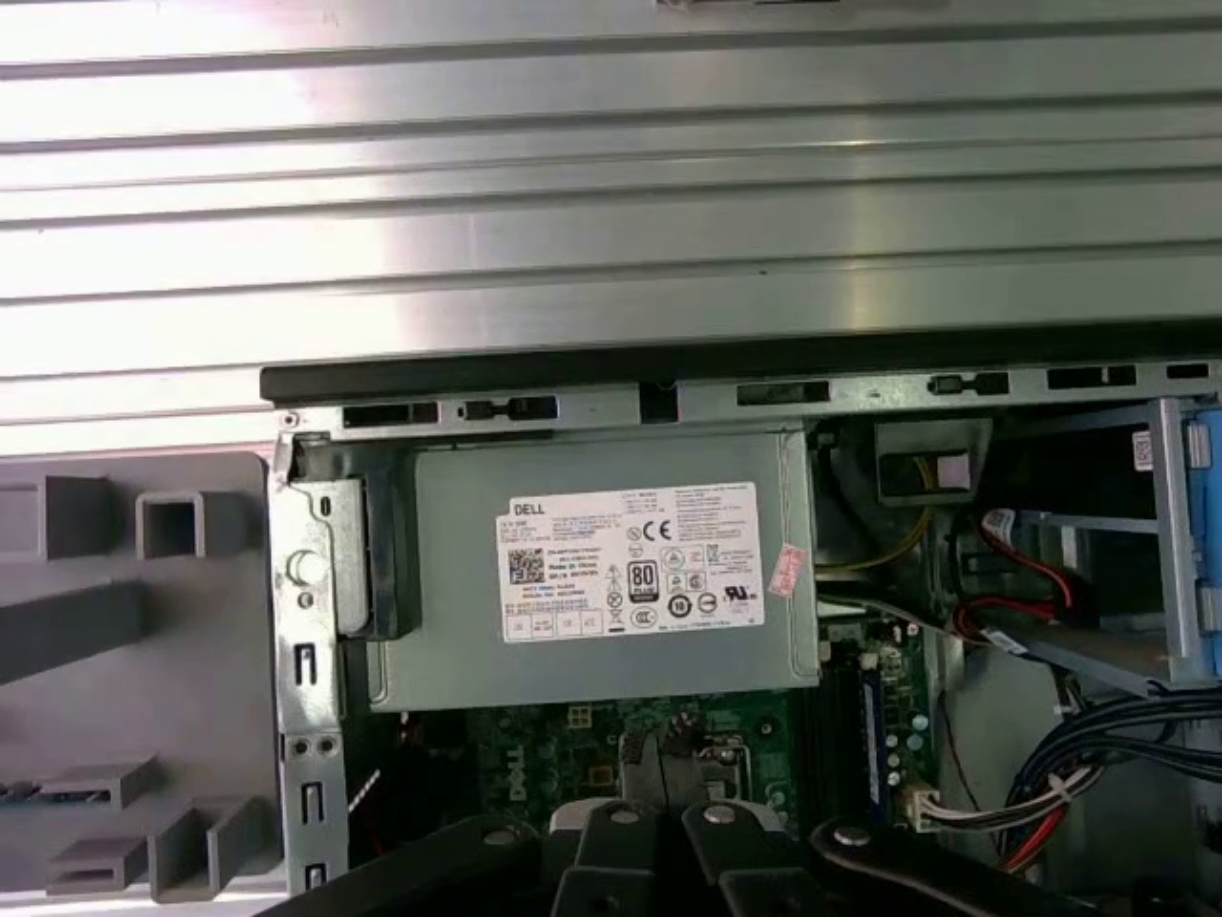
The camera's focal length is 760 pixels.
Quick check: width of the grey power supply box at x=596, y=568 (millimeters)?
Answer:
around 77 mm
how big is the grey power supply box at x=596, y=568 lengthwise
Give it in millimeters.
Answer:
around 116 mm
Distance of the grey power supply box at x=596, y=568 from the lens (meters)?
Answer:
around 0.22 m
